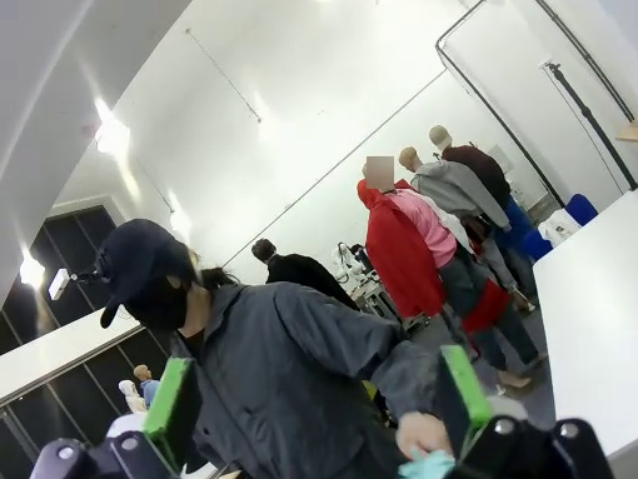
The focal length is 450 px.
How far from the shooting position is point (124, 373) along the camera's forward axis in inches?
296.70

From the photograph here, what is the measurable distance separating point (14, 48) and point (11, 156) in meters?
0.683

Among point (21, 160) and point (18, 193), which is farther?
point (18, 193)

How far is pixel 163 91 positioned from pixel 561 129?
5547 millimetres

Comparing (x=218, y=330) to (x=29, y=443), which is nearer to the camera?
(x=218, y=330)

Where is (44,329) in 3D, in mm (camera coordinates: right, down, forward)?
(-4367, 1468, 6166)

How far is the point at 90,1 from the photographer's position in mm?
1429

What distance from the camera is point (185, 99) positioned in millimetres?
6240

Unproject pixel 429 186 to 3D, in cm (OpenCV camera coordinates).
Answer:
(79.2, -37.2, 313.5)

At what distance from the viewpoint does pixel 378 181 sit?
2619 millimetres

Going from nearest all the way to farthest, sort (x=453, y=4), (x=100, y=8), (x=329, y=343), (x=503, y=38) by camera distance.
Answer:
(x=329, y=343) → (x=100, y=8) → (x=503, y=38) → (x=453, y=4)

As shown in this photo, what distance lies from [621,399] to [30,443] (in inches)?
306.81

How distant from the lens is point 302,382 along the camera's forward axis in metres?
0.838

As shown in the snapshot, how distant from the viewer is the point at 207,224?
21.609 ft

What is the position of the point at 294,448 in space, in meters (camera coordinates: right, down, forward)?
(-0.044, 0.402, 0.802)

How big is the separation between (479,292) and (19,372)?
6.581m

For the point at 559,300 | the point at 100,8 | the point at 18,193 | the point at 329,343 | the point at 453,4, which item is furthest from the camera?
the point at 453,4

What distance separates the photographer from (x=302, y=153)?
19.511 ft

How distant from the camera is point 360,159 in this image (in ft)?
18.793

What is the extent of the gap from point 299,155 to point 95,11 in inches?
177.51

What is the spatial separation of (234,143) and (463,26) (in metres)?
3.869

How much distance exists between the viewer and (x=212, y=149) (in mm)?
6299

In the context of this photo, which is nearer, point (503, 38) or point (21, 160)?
point (21, 160)
